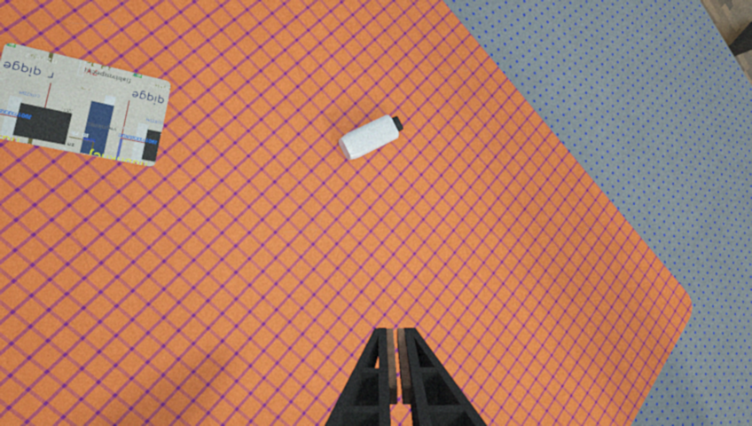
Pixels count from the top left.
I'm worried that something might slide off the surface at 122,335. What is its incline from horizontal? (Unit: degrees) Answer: 0
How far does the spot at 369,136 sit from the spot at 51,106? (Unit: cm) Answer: 19
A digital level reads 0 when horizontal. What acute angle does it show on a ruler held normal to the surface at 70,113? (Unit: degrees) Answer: 90
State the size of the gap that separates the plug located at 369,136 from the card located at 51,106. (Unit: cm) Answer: 11
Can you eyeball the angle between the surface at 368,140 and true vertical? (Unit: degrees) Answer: 89
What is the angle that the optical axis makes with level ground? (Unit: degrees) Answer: 68
